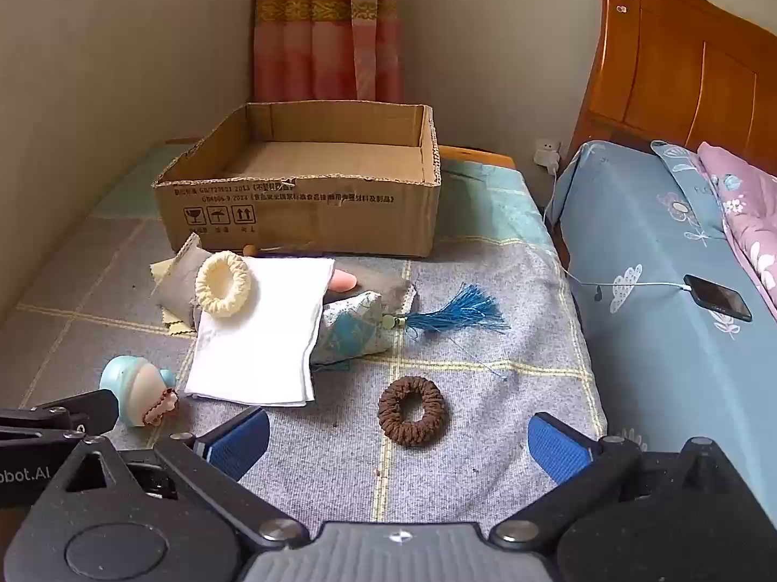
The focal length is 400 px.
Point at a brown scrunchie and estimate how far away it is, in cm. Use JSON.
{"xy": [418, 433], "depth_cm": 23.1}
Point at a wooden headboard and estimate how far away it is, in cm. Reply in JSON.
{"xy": [685, 72], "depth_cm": 81.6}
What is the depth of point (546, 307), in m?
0.322
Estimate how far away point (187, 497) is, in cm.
7.5
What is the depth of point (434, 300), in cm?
32.9
